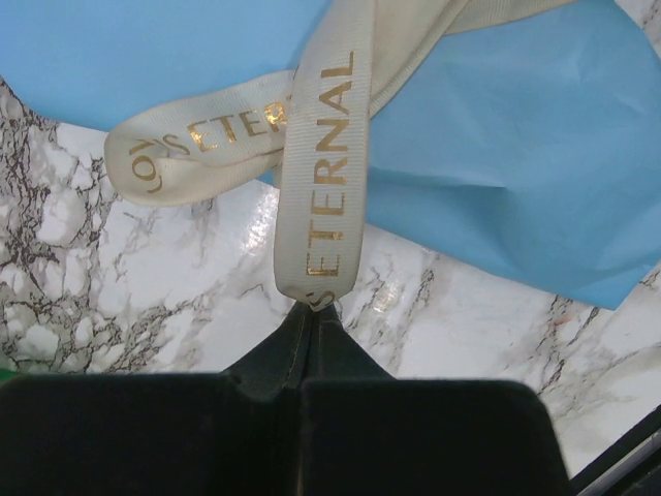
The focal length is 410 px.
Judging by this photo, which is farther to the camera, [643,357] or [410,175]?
[643,357]

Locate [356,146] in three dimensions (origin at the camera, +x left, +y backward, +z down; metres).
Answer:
(-0.007, -0.113, -0.030)

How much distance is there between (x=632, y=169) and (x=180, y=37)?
0.555 feet

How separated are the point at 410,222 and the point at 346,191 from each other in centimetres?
6.5

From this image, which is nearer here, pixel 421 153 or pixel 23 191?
pixel 421 153

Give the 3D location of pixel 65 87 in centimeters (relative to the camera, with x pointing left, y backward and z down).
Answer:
(8.8, -13.1, -5.4)

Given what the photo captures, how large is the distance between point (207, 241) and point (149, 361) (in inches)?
3.86

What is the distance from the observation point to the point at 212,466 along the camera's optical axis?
1.36 inches

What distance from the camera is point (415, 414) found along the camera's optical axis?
0.104ft

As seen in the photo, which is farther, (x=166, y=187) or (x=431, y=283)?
(x=431, y=283)

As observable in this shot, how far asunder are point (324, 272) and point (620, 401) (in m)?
0.237

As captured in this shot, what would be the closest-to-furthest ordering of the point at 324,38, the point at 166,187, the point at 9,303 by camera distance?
the point at 324,38 < the point at 166,187 < the point at 9,303

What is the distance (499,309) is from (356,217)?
0.486 feet

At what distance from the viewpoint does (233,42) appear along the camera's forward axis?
0.129m

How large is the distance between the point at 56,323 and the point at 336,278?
0.225 m

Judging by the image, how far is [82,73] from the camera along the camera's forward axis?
130 millimetres

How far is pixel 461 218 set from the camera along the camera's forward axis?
0.561 ft

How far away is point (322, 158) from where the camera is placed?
114 millimetres

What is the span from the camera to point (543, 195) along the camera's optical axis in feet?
0.510

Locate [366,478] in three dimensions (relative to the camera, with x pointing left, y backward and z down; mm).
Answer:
(-2, -29, 16)

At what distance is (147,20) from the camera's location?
0.417ft

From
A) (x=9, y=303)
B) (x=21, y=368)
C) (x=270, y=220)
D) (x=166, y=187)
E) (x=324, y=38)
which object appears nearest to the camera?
(x=324, y=38)

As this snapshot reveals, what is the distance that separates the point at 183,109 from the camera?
130 mm
